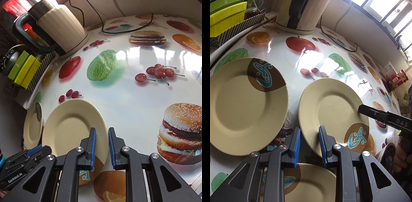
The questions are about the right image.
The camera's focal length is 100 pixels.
* **pixel (344,79) z distance from camera:** 22 centimetres
* **depth of pixel (356,51):** 38 centimetres
* **pixel (265,74) camera depth:** 13 centimetres
* **depth of pixel (238,57):** 14 centimetres
* **depth to pixel (231,95):** 10 centimetres
* **nearer of pixel (325,177) and pixel (375,141):** pixel (325,177)
* **distance pixel (325,177) to pixel (375,141):** 16 centimetres
